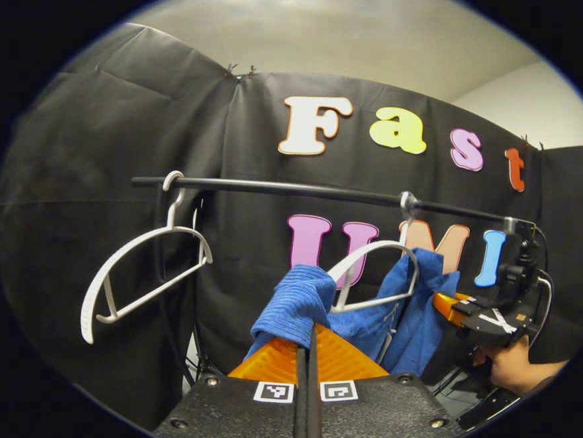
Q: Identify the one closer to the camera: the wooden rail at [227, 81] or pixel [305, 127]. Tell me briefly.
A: This photo doesn't show any wooden rail.
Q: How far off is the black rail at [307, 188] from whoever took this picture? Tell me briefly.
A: The distance between the lens and the black rail at [307, 188] is 272 mm.
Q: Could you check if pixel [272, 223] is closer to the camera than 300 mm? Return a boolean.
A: False
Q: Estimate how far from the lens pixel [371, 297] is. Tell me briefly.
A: The distance from the camera to pixel [371, 297] is 687 mm.
